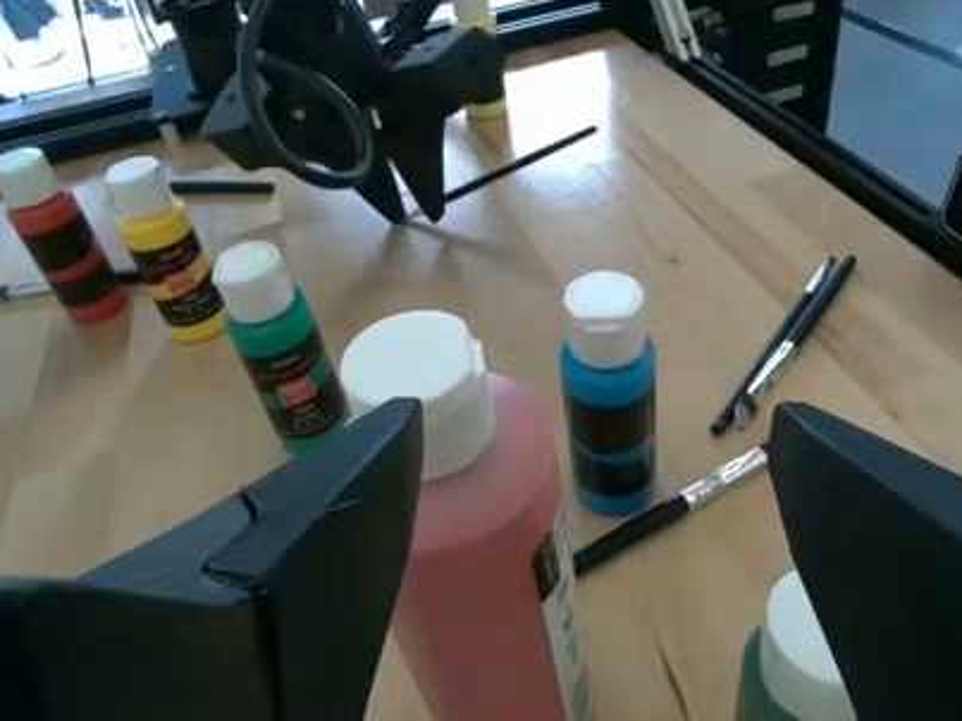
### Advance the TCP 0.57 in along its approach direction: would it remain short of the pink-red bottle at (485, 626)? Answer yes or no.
Yes.

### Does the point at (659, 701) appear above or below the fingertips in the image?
Below.

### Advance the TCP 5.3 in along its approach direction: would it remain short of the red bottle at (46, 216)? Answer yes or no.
Yes.

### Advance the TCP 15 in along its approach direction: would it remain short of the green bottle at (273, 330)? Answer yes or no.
No.

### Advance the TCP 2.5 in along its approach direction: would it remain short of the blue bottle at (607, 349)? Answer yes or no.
Yes.

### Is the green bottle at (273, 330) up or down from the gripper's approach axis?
Down.

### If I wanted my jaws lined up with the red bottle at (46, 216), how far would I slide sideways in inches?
10.4 in left.

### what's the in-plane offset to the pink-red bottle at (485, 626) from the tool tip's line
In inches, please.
0.7 in left, 2.6 in down.

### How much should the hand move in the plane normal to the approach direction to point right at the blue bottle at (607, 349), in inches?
0.7 in right, 1.9 in down.

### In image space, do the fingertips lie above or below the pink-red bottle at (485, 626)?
Above.

